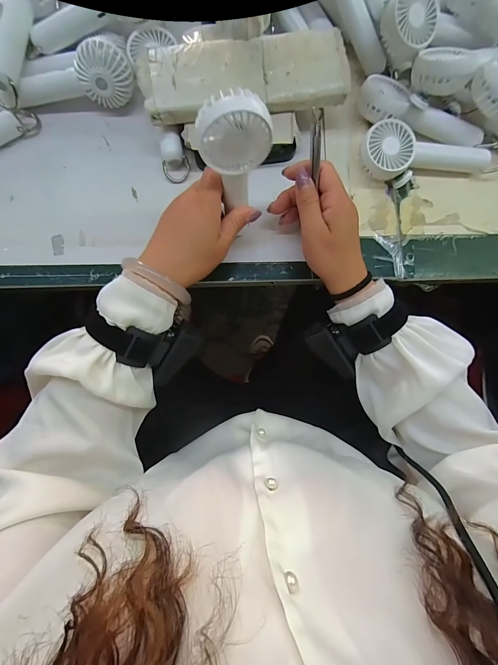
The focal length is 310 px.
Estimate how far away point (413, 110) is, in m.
0.336
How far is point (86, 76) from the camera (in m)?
0.323
